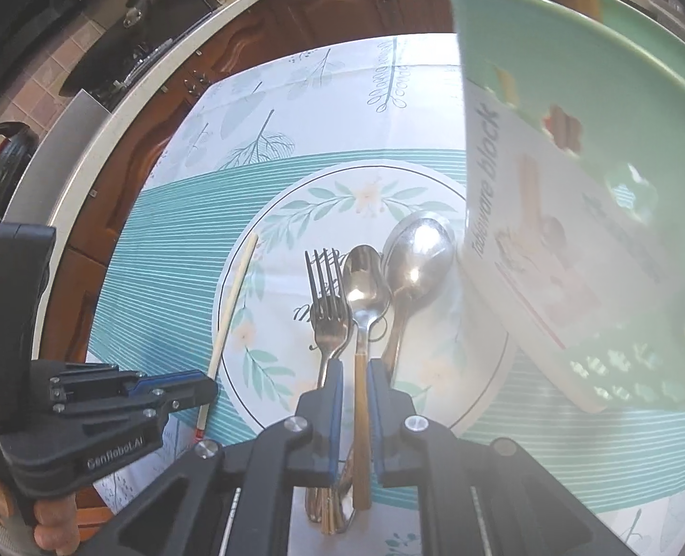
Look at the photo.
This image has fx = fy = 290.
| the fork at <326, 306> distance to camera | 163 mm |
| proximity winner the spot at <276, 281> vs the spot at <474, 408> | the spot at <474, 408> |
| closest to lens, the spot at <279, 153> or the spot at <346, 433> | the spot at <346, 433> |
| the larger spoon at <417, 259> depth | 154 mm |
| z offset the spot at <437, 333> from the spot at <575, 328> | 73 mm |
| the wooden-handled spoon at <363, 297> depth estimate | 156 mm |
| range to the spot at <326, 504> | 123 mm |
